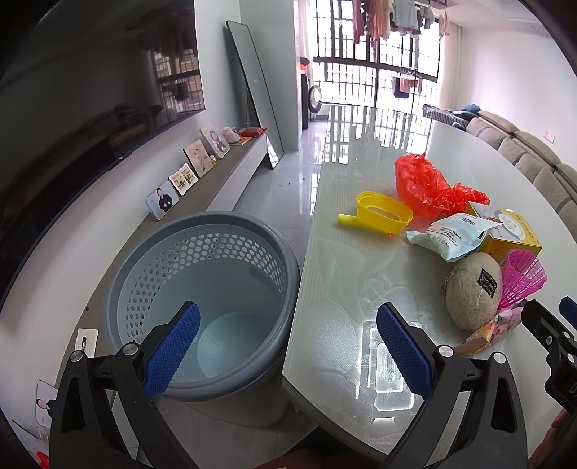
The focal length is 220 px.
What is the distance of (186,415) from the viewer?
1.341ft

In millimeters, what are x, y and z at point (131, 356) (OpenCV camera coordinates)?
(-56, 41, 56)

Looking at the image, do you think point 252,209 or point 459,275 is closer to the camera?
point 459,275

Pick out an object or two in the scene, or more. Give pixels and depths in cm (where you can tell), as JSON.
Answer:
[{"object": "red plastic bag", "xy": [426, 184], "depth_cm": 23.0}, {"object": "TV", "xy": [90, 108]}, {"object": "pale blue packet", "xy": [451, 235], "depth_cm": 16.2}, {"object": "leaning mirror", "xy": [252, 90]}, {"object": "yellow scoop", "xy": [382, 213]}, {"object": "grey perforated bin", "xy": [202, 299], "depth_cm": 40.4}]

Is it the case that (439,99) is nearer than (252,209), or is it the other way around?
(252,209)

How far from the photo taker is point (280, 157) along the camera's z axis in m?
2.177

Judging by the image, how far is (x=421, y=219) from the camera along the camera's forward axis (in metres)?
0.265

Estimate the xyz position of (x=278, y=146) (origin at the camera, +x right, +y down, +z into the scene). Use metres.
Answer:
(-0.101, -0.976, 2.132)

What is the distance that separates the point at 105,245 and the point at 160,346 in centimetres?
89.0

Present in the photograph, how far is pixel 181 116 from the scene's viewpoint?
0.906 metres

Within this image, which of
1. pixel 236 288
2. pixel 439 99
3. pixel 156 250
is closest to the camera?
pixel 156 250

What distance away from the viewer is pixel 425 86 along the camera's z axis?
254.6cm

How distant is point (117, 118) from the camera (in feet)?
1.737

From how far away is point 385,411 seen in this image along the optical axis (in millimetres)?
114

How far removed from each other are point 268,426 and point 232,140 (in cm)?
160.4

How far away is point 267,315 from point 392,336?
36.6 cm

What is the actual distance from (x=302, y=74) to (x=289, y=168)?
170.4cm

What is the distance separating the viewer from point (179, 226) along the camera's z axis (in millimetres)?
317
